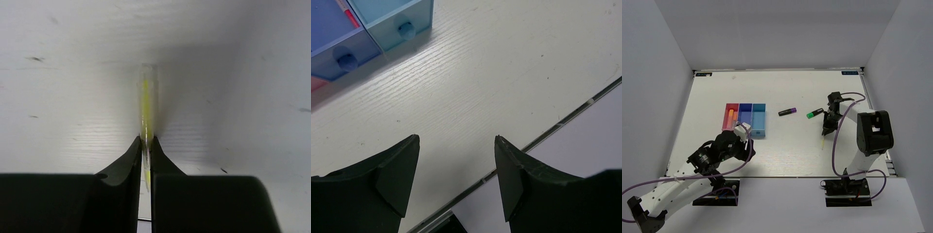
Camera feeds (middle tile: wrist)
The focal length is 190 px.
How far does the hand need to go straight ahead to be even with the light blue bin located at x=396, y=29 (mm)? 127 mm
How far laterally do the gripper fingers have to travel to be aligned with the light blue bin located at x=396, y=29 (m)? 0.069 m left
